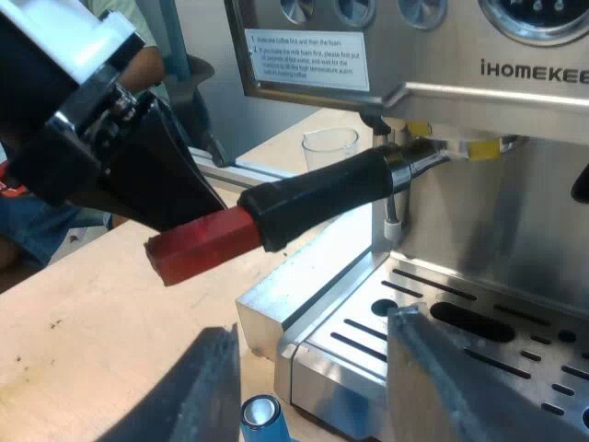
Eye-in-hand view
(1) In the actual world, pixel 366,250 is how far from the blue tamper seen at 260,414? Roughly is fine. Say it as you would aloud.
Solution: Nineteen centimetres
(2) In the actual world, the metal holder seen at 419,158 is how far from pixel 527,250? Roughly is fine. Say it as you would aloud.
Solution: Eleven centimetres
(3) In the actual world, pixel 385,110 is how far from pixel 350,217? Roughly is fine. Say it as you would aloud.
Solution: Twenty-seven centimetres
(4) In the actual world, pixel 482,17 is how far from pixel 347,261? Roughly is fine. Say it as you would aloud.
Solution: Twenty-eight centimetres
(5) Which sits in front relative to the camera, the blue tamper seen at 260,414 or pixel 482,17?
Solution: Pixel 482,17
